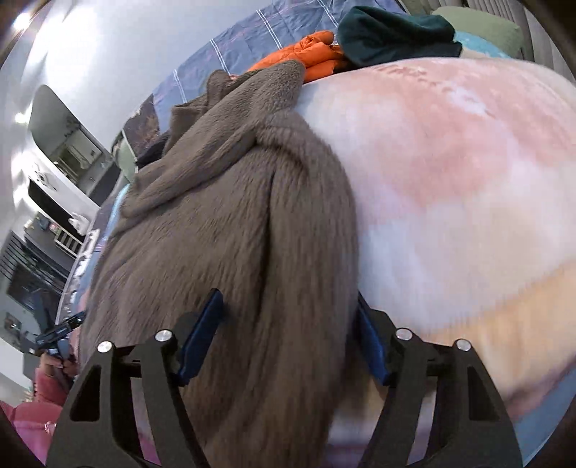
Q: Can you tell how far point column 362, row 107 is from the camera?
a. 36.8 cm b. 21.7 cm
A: b
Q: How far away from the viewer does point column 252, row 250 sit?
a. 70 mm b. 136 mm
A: b
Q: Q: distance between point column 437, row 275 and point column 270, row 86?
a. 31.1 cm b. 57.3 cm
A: a
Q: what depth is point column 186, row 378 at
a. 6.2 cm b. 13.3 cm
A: a
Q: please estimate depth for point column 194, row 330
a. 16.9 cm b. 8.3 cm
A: b
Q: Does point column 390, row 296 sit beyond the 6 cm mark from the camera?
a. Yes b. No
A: a
